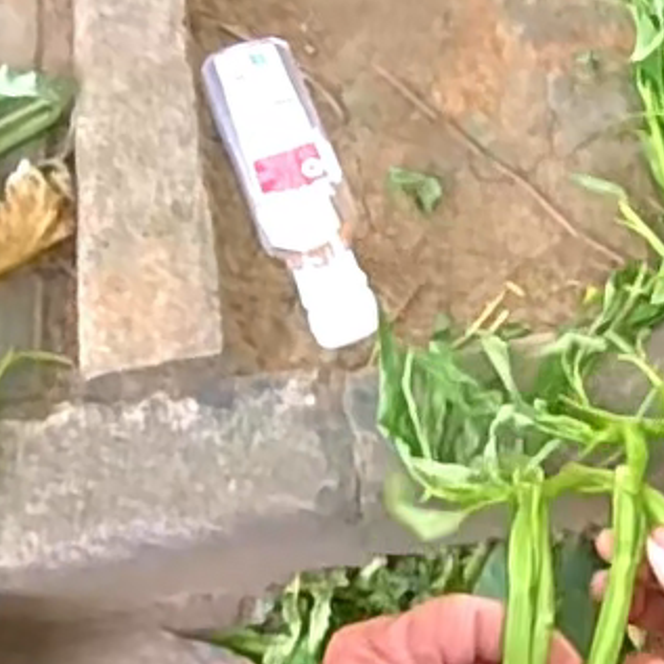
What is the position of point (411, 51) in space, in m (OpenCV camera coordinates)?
(0.055, -0.195, 0.815)

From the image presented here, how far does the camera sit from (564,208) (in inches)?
29.65

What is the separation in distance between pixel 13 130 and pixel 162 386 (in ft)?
0.721

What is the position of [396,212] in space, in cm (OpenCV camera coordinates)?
(4.3, -7.9, 77.5)

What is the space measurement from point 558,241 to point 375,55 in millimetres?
191

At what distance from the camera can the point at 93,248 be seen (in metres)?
0.744

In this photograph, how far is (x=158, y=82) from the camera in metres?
0.782

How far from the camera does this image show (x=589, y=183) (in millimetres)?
755

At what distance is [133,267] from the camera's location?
2.402 feet

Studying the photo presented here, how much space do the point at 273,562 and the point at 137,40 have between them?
35.1cm

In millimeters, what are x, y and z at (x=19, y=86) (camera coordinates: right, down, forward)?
(-201, -161, 794)

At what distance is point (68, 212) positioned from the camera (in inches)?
31.15

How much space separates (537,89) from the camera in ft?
2.569

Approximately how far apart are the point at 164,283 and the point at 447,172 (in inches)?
7.74

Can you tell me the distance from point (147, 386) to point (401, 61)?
0.285 meters

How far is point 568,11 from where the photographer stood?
80.2 cm

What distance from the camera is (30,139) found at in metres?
0.809

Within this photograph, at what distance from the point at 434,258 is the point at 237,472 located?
184 mm
